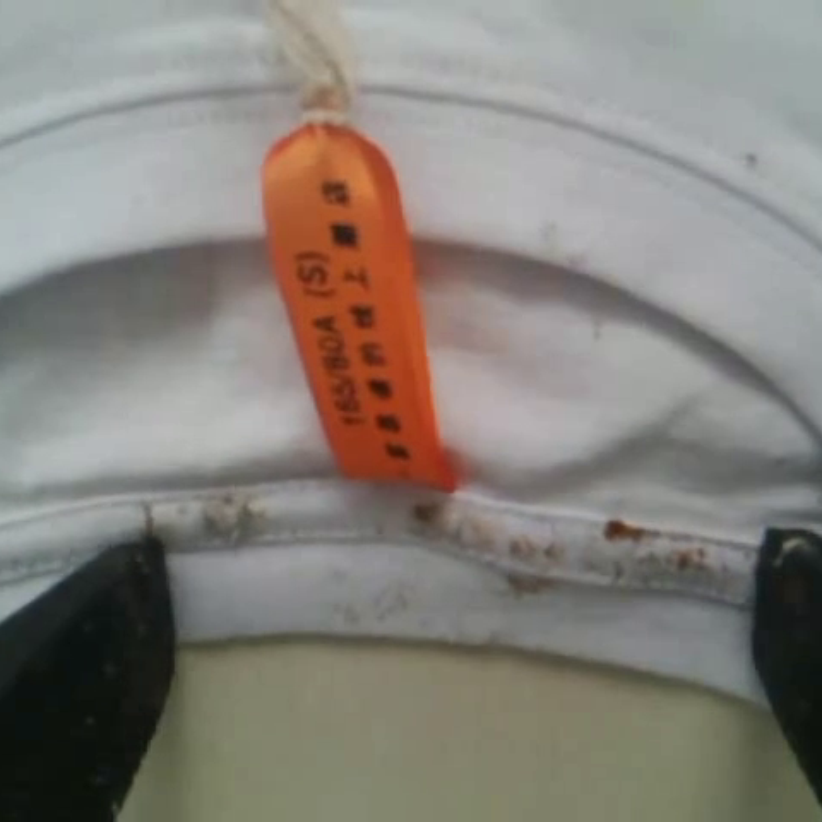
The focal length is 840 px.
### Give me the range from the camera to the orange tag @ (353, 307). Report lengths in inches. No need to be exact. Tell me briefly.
4 inches.

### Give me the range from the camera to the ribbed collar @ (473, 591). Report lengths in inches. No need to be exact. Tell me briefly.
5 inches.

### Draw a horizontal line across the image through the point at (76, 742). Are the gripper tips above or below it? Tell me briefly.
In the image, the gripper tips are above the point at (76, 742).

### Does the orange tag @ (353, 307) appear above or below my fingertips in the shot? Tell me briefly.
The orange tag @ (353, 307) appears above the fingertips in the shot.

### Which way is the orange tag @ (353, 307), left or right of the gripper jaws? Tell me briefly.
Left for the orange tag @ (353, 307).

